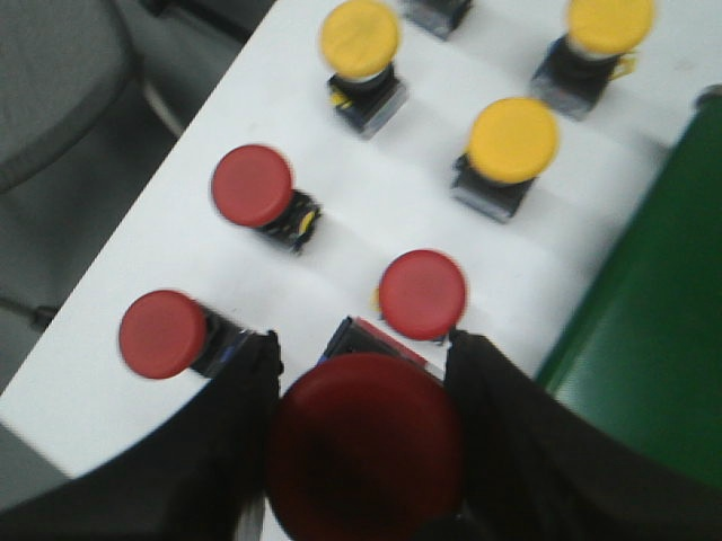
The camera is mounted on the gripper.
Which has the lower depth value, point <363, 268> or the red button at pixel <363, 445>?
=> The red button at pixel <363, 445>.
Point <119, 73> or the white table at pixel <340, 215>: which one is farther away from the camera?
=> Point <119, 73>.
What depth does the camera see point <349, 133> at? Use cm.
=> 33.0 centimeters.
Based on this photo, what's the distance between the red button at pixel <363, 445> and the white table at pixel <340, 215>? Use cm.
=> 22.6 centimeters.
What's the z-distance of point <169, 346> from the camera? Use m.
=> 0.238 meters.
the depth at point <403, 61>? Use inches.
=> 13.2 inches.
